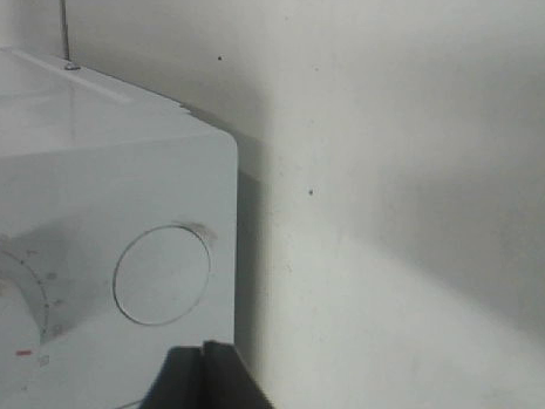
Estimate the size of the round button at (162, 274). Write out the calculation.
Actual size ≈ 3.4 cm
Opposite edges: (124, 313), (199, 238)
Apparent size = √((199 − 124)² + (313 − 238)²) = 106 px
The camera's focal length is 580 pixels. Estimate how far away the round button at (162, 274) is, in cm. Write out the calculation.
Depth = focal length × actual size / apparent size = 580 × 3.4 / 106 = 18.6 cm
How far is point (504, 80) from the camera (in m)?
0.123
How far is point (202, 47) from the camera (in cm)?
23.6
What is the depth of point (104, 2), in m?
0.325
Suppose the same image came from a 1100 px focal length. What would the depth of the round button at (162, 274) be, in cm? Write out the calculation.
Depth = focal length × actual size / apparent size = 1100 × 3.4 / 106 = 35.3 cm
